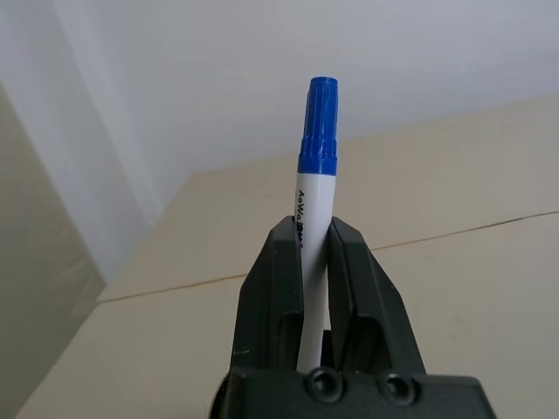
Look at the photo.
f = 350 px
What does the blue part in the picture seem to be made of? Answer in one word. Plastic
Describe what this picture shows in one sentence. A black gripper holds a white marker with a blue cap upright between its fingers, in front of a plain beige surface and a pale wall.
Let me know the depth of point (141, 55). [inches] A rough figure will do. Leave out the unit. 33
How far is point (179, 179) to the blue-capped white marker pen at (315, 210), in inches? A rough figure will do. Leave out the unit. 35
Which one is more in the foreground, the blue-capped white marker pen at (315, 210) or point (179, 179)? blue-capped white marker pen at (315, 210)
